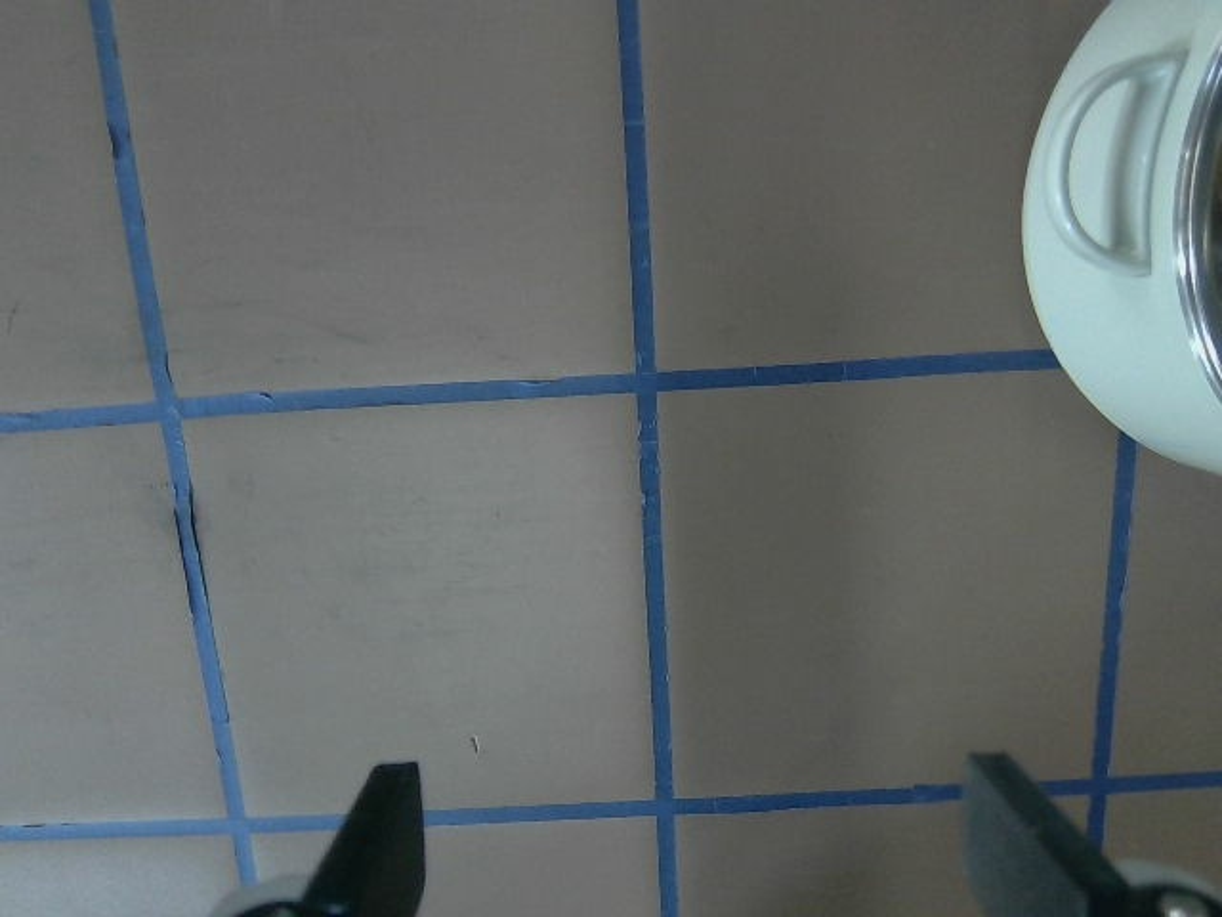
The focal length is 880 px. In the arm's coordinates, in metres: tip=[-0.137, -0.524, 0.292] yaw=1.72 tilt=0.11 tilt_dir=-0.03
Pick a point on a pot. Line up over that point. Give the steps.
Pot: at (1129, 249)
Where the gripper would land: (652, 452)
Error right in the picture ≈ 0.170 m
Error up in the picture ≈ 0.097 m
Picture right, in the arm's axes = (cos(yaw), sin(yaw)) = (cos(1.72), sin(1.72)) = (-0.149, 0.989)
Picture up, in the arm's axes = (-sin(yaw), cos(yaw)) = (-0.989, -0.149)
Move = error right × picture right + error up × picture up = 0.170 × (-0.149, 0.989) + 0.097 × (-0.989, -0.149) = (-0.121, 0.154) m
Goal = tip + move = (-0.137, -0.524) + (-0.121, 0.154) = (-0.258, -0.370) m
Distance to move = √((-0.121)² + 0.154²) = 0.196 m
Lined up to begin with (within 0.02 m)? 0.196 ≥ 0.02, so no
